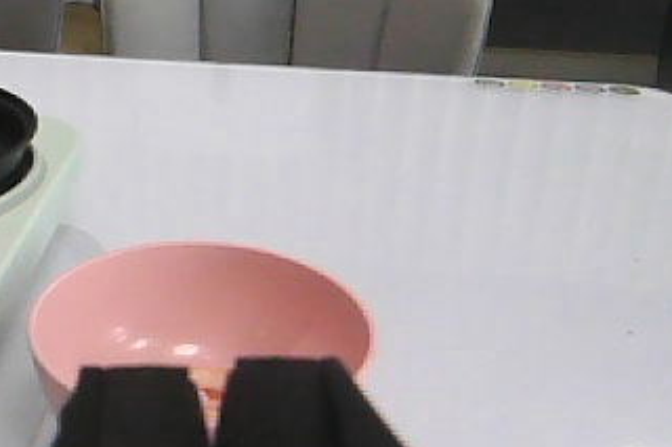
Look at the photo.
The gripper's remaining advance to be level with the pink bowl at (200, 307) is 29.3 cm.
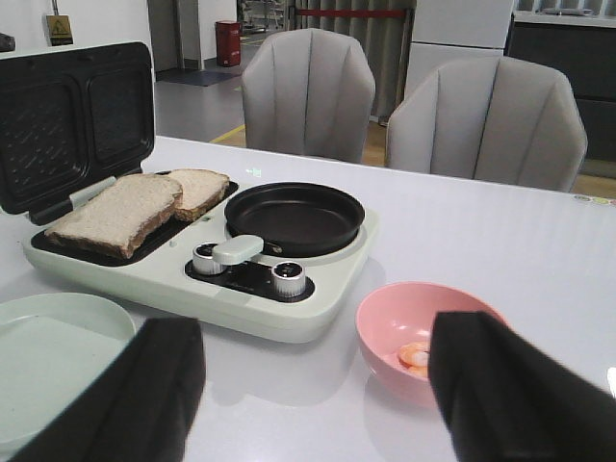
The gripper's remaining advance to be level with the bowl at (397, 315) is 28.9 cm.
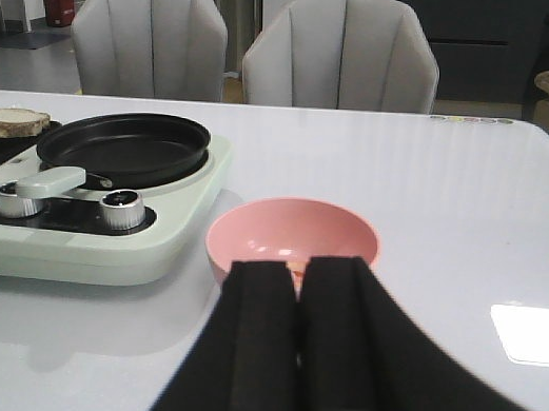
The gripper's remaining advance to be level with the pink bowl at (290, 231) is 29.1 cm.
